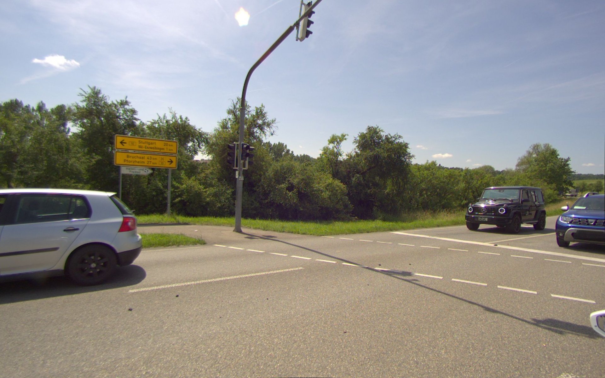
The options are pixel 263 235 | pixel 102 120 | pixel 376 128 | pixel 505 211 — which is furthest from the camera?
pixel 376 128

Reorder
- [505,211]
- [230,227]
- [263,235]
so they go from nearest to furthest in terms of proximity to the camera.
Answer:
[263,235] < [230,227] < [505,211]

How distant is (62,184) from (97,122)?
4.02 meters

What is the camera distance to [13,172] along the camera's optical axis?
13511 millimetres

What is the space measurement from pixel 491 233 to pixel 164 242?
11461 mm

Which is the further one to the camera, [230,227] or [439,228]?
[439,228]

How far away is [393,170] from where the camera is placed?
26001mm

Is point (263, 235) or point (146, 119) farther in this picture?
point (146, 119)

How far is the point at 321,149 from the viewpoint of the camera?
2500 centimetres

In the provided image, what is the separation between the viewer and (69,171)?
45.3 feet

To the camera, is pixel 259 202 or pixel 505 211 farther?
pixel 259 202

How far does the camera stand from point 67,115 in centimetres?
1697

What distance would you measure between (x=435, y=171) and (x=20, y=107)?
30.0 m

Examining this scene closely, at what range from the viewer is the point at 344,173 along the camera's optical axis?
27.0m

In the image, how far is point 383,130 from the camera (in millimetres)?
25627

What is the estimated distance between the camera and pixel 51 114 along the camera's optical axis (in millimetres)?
16038

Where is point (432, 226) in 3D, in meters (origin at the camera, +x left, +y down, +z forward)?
(-5.89, 1.56, 14.34)

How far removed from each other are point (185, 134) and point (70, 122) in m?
6.11

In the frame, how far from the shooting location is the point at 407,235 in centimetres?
1109

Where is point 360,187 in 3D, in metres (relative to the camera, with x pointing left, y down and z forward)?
(-4.64, -0.33, 26.13)

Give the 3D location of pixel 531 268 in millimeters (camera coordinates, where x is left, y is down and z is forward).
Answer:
(-4616, 1510, 6309)

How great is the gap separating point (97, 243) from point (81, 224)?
0.37 metres

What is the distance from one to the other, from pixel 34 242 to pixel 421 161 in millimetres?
32255
